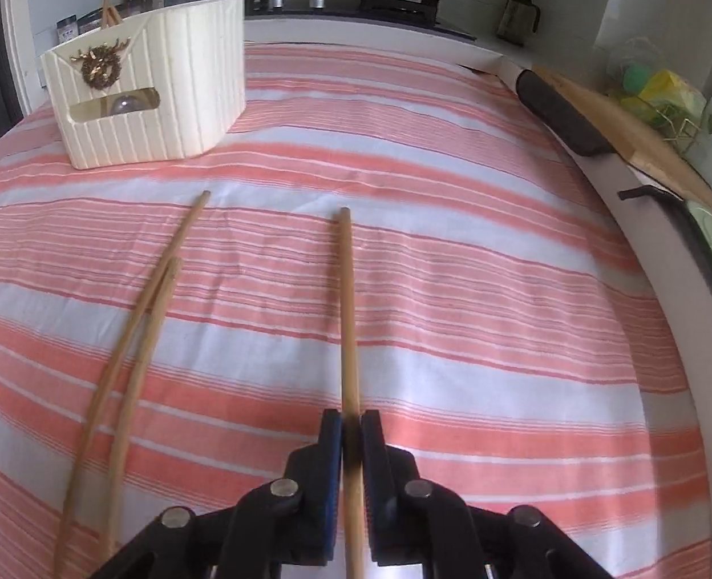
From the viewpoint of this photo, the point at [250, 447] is 5 in away.
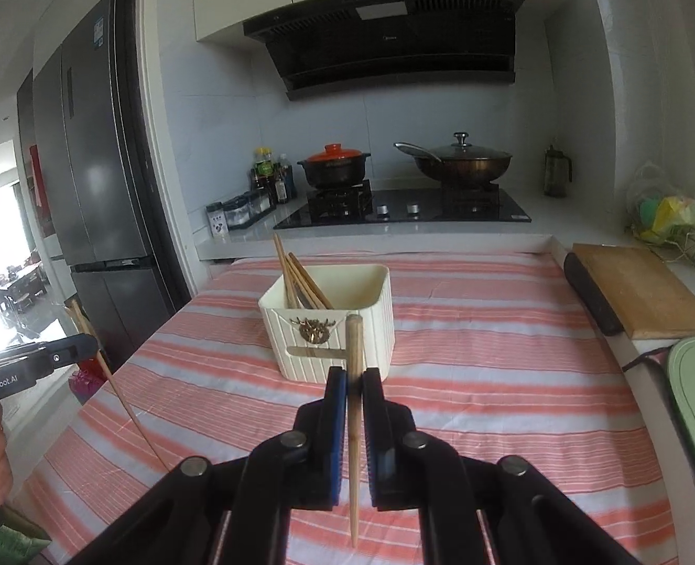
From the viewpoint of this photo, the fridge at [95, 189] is 36 in away.
